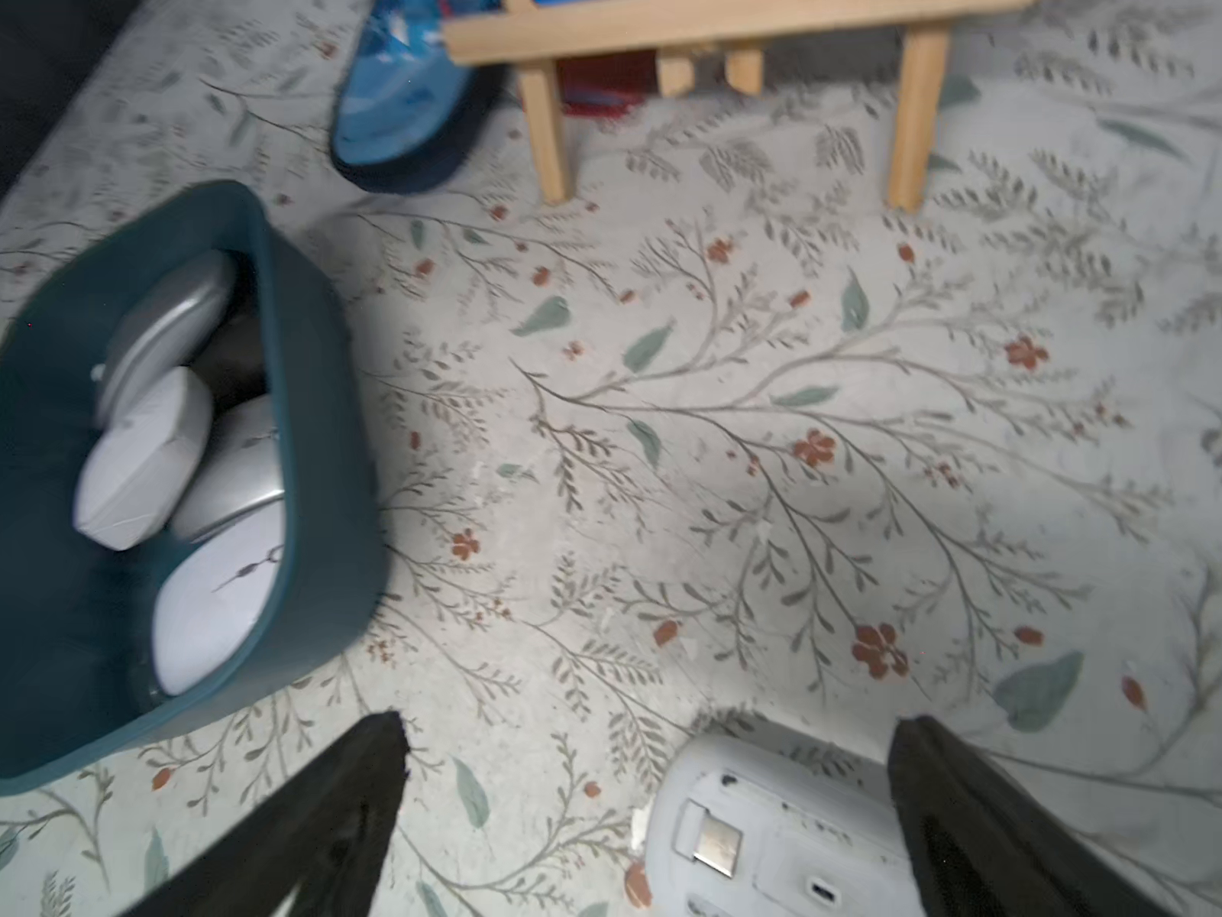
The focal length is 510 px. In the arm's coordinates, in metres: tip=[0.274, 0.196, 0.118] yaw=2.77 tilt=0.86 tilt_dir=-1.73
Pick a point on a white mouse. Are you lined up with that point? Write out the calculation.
White mouse: pixel (214, 590)
Spot straight below the gripper: (722, 703)
Gap right in the image ≈ -0.220 m
Gap up in the image ≈ 0.039 m
Image right, in the arm's axes = (cos(yaw), sin(yaw)) = (cos(2.77), sin(2.77)) = (-0.932, 0.363)
Image up, in the arm's axes = (-sin(yaw), cos(yaw)) = (-0.363, -0.932)
Move = gap right · image right + gap up · image up = -0.220 · (-0.932, 0.363) + 0.039 · (-0.363, -0.932) = (0.191, -0.116) m
Goal = tip + move = (0.274, 0.196) + (0.191, -0.116) = (0.465, 0.080) m
Length of the move = √(0.191² + (-0.116)²) = 0.223 m
Lined up (within 0.02 m)? 0.223 ≥ 0.02, so no
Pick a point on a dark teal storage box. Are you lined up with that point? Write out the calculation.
Dark teal storage box: pixel (51, 628)
Spot straight below the gripper: (722, 703)
Gap right in the image ≈ -0.297 m
Gap up in the image ≈ 0.023 m
Image right, in the arm's axes = (cos(yaw), sin(yaw)) = (cos(2.77), sin(2.77)) = (-0.932, 0.363)
Image up, in the arm's axes = (-sin(yaw), cos(yaw)) = (-0.363, -0.932)
Move = gap right · image right + gap up · image up = -0.297 · (-0.932, 0.363) + 0.023 · (-0.363, -0.932) = (0.268, -0.129) m
Goal = tip + move = (0.274, 0.196) + (0.268, -0.129) = (0.542, 0.067) m
Length of the move = √(0.268² + (-0.129)²) = 0.297 m
Lined up (within 0.02 m)? 0.297 ≥ 0.02, so no
